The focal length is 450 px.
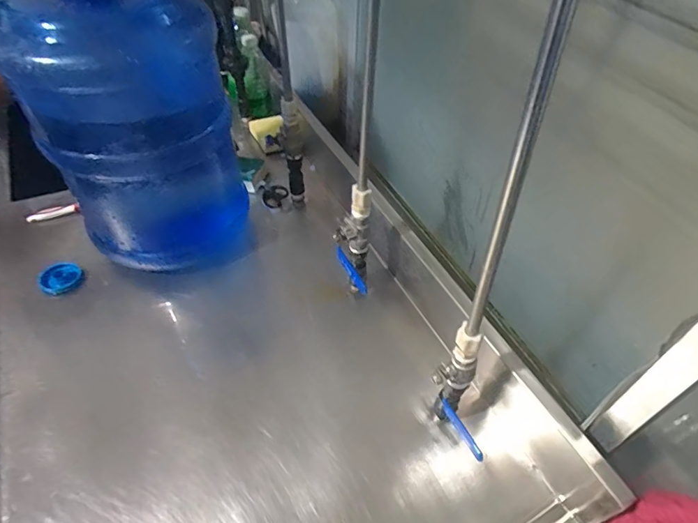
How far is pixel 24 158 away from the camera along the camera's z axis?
3.080 feet

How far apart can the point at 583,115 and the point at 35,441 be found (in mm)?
868

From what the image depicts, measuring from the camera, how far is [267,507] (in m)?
0.53

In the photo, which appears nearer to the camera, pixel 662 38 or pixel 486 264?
pixel 486 264

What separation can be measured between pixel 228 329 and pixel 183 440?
173 millimetres

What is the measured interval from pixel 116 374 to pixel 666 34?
85.7cm

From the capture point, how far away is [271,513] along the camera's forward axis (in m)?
0.53

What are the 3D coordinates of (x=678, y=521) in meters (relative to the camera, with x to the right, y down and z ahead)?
(0.309, 0.244, 0.402)

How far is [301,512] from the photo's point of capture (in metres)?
0.53

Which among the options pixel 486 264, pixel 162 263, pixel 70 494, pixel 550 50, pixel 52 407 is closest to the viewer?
pixel 550 50

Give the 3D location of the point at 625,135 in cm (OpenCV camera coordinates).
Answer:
(40.5, -18.4, 63.2)

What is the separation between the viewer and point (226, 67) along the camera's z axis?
3.299 feet

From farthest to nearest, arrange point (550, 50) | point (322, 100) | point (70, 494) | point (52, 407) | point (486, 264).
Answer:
1. point (322, 100)
2. point (52, 407)
3. point (70, 494)
4. point (486, 264)
5. point (550, 50)

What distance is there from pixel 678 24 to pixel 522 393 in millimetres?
502

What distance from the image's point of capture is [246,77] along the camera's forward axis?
3.328 feet

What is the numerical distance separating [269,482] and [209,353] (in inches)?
8.39

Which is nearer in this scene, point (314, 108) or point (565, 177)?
point (565, 177)

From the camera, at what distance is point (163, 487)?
1.766 ft

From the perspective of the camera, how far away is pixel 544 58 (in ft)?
0.78

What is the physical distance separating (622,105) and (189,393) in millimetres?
733

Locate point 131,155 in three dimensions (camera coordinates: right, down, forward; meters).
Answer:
(-0.282, -0.139, 0.611)

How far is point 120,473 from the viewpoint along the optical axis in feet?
1.81

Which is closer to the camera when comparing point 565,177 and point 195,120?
point 195,120
